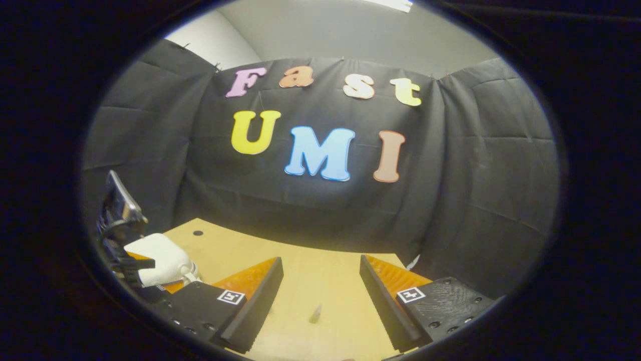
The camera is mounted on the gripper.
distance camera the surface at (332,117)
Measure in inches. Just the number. 33.4
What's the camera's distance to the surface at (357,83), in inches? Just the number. 33.3
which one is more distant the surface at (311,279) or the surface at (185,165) surface at (185,165)
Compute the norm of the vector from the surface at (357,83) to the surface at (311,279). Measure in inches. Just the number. 48.3
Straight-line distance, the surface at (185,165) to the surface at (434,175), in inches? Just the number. 63.6
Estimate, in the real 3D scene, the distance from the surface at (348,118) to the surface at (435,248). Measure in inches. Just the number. 38.4
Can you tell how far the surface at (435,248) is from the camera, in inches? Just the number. 25.8
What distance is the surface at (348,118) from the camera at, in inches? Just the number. 33.1
